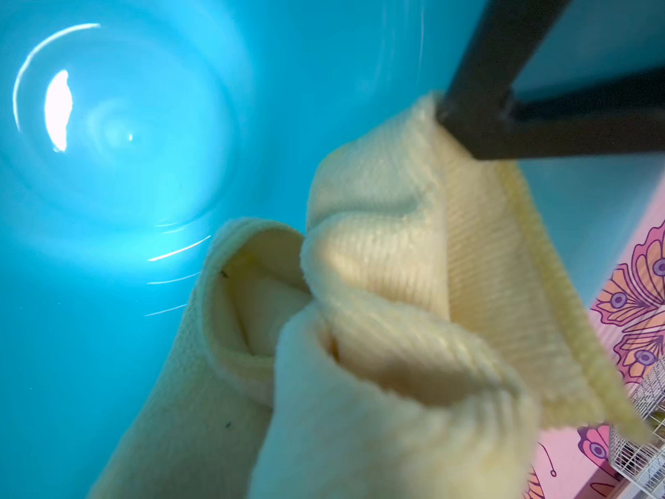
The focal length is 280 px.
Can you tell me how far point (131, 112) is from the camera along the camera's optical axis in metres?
0.167

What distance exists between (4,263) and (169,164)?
9.8cm

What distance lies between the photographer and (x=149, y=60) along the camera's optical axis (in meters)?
0.163

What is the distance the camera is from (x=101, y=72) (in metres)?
0.154

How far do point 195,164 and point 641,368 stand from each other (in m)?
0.673

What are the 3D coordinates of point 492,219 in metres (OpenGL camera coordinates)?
(0.047, 0.008, -0.082)

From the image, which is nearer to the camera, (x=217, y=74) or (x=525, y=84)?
(x=525, y=84)

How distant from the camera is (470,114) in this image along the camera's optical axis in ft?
0.234

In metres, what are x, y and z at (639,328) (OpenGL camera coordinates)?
(0.489, -0.117, -0.444)

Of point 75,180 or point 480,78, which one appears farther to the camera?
point 75,180

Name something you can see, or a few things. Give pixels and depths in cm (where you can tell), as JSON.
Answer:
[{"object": "pale-yellow cloth", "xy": [396, 302]}, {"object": "tilted sky-blue bucket", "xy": [92, 173], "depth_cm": 17.0}]

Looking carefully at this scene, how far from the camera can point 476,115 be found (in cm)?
7.1

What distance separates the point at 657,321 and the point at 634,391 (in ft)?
0.355

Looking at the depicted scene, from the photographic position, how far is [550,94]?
0.216 ft

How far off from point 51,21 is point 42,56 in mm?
17

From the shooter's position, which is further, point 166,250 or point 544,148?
point 166,250

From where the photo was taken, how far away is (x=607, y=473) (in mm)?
459

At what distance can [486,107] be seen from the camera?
0.068m
